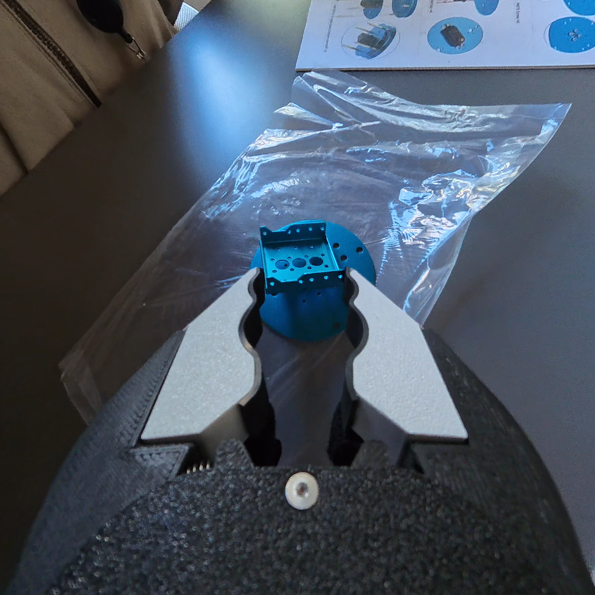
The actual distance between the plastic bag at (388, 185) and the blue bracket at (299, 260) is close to 9.1 cm.
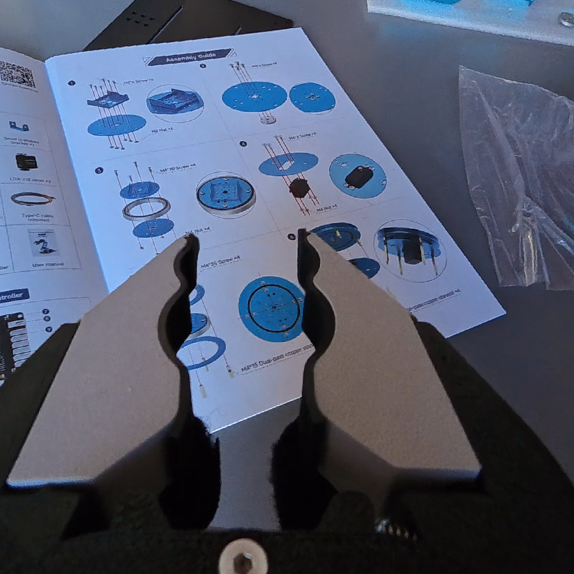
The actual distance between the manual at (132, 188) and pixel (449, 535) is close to 24.0 cm.
